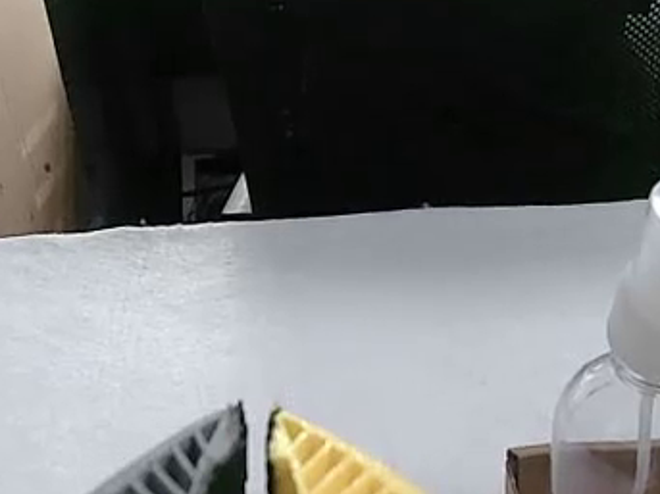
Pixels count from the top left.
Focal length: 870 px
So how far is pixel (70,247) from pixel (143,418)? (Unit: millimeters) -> 179 mm
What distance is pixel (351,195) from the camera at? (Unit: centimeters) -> 75.4 cm
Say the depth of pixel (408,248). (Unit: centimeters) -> 49.9 cm
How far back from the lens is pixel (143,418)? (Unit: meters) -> 0.388 m
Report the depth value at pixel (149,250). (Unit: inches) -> 20.3 in
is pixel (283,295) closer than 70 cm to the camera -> yep
